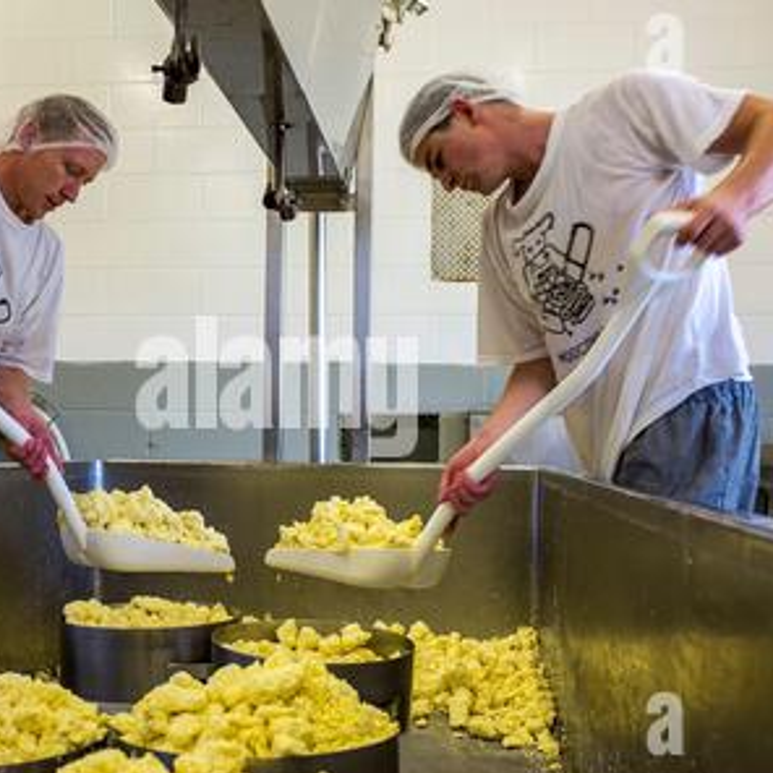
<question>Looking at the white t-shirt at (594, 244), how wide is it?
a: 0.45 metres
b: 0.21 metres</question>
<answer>a</answer>
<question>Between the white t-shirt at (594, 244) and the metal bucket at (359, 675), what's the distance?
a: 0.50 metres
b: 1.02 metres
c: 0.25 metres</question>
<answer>b</answer>
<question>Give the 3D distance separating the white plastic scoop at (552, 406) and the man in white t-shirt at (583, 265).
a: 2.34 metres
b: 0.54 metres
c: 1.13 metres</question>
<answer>b</answer>
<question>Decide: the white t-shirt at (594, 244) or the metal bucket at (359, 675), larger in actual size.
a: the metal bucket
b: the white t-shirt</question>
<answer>b</answer>
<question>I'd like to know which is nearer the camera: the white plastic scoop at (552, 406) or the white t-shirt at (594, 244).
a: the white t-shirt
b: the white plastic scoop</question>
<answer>b</answer>
